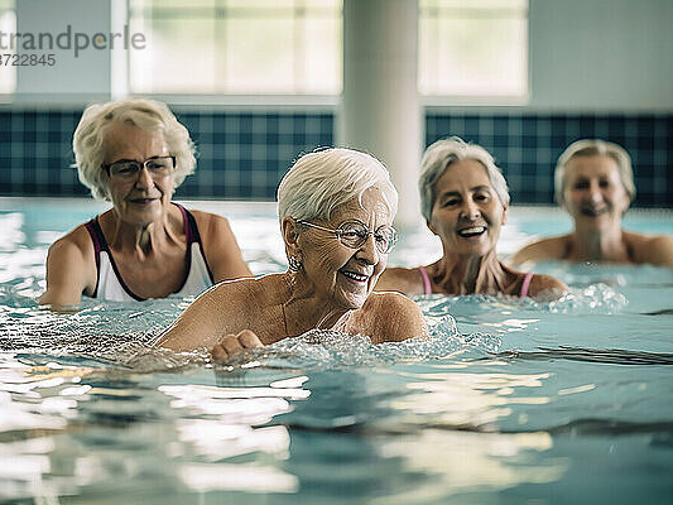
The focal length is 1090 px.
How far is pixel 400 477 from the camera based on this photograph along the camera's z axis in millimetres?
2287

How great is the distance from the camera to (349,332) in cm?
337

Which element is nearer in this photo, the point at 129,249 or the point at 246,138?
the point at 129,249

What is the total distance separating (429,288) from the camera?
4.96 meters

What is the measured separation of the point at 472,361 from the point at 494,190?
1339mm

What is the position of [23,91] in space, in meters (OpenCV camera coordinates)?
(-3.98, -2.04, 13.86)

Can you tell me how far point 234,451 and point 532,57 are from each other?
11536 mm

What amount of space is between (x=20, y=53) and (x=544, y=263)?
958 centimetres

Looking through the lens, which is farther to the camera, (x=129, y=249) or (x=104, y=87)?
(x=104, y=87)

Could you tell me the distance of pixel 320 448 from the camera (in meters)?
2.51

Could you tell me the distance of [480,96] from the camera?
44.7ft

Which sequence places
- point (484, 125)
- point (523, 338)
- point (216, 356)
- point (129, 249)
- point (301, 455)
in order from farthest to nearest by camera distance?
point (484, 125), point (129, 249), point (523, 338), point (216, 356), point (301, 455)

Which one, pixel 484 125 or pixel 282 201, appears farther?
pixel 484 125

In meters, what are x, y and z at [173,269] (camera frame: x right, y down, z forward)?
(-0.72, 0.08, 4.82)

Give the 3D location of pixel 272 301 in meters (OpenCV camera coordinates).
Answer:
(-0.20, 0.15, 3.35)

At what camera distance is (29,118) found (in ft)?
45.5

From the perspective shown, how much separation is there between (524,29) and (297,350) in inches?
438

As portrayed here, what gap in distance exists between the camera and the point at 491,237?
4.72 meters

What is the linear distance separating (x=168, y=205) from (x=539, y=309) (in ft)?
5.61

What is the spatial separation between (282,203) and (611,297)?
8.55 feet

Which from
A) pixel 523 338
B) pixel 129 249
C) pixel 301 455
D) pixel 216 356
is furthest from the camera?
pixel 129 249

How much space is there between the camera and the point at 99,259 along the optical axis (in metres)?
4.72

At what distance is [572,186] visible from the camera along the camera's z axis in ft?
19.9
